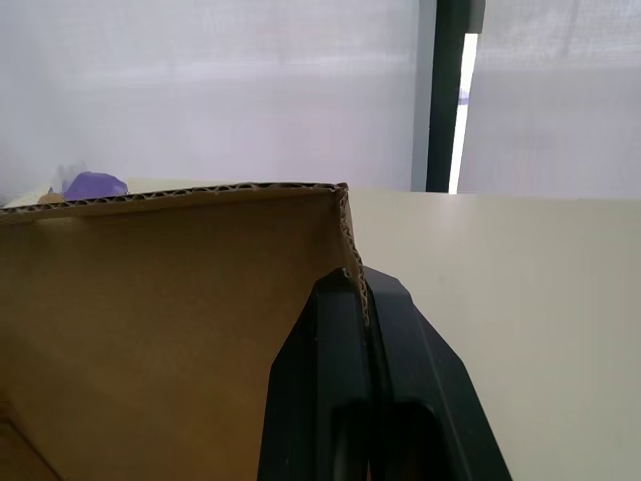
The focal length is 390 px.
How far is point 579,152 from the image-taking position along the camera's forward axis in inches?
25.27

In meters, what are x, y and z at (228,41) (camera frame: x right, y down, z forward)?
(-0.156, -0.341, 0.665)

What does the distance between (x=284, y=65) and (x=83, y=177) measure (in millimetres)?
368

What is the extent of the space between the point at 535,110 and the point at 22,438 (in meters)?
0.714

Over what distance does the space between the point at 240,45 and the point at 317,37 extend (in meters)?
0.136

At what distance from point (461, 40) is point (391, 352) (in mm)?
626

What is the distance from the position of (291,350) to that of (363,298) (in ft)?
0.055

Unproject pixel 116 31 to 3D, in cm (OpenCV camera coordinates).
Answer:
(-36.9, -38.1, 70.5)

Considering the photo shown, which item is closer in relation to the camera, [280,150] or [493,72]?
[493,72]

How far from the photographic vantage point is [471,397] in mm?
62

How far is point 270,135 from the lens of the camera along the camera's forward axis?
0.753 m

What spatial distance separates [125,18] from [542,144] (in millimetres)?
752

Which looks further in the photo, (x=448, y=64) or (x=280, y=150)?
(x=280, y=150)

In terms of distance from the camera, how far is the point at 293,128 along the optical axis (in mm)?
734

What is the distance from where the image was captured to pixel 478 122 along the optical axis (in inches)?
25.58

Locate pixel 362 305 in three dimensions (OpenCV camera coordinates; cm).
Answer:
(0.8, 1.2, 7.4)

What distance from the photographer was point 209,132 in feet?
2.562

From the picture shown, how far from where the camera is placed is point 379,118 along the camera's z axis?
68.4 centimetres

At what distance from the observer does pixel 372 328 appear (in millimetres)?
70

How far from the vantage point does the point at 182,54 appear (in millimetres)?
698

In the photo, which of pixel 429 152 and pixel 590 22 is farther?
pixel 429 152
